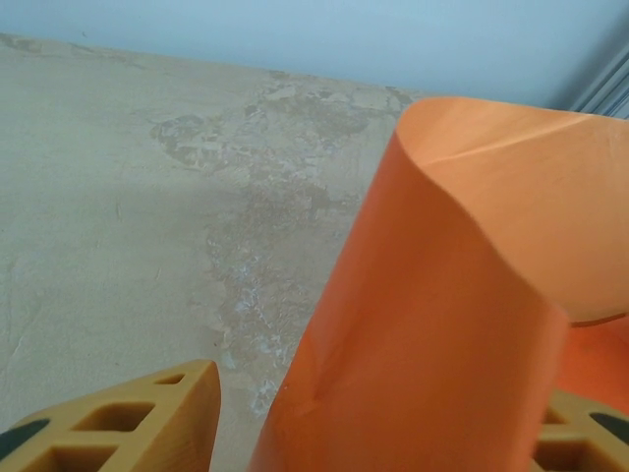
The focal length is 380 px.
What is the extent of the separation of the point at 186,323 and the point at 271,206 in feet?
0.422

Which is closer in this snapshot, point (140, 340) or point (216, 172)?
point (140, 340)

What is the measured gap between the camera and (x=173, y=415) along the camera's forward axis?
66 mm

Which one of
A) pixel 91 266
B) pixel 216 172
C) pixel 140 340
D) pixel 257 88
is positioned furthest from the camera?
pixel 257 88

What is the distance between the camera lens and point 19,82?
13.67 inches

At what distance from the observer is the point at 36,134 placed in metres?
0.314

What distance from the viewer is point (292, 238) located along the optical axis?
318 mm

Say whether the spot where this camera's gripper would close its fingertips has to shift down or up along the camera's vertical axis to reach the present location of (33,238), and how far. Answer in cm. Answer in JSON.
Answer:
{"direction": "up", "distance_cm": 3.1}

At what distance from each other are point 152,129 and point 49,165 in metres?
0.094

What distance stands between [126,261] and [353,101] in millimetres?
349

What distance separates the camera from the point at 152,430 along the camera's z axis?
6.1cm

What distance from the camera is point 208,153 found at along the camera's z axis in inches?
14.00

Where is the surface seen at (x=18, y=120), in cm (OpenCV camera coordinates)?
(-24.5, -9.5, 31.7)

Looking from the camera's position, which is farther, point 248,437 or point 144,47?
point 144,47

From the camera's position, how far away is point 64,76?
37.0 centimetres

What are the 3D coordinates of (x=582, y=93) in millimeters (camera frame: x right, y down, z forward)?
(507, -260, 707)

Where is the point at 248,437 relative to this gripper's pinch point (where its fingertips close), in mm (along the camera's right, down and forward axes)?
(-36, 81, 121)

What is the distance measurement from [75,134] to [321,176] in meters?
0.222

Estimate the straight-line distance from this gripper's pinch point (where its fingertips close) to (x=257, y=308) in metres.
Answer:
0.179

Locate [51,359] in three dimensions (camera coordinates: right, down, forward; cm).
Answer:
(-14.5, 7.0, 21.2)

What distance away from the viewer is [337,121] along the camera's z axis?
45.3cm

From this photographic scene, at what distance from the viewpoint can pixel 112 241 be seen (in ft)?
0.885

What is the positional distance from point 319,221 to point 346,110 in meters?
0.199

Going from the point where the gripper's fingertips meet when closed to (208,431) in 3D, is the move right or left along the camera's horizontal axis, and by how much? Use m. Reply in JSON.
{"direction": "left", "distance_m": 0.023}

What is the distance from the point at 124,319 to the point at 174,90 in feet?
0.865

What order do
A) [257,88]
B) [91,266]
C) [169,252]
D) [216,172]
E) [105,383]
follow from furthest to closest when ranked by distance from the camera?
[257,88] > [216,172] > [169,252] > [91,266] > [105,383]

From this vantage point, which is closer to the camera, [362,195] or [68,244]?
[68,244]
